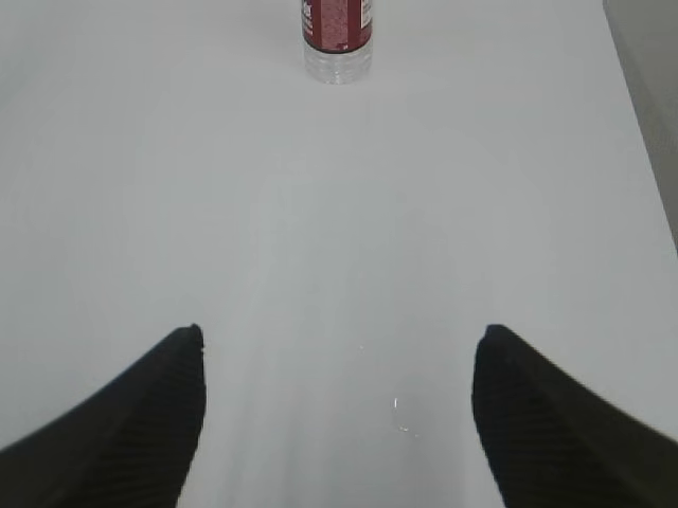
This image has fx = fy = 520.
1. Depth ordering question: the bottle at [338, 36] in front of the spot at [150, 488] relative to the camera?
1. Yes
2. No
2
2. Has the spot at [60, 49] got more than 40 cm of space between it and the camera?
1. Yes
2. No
1
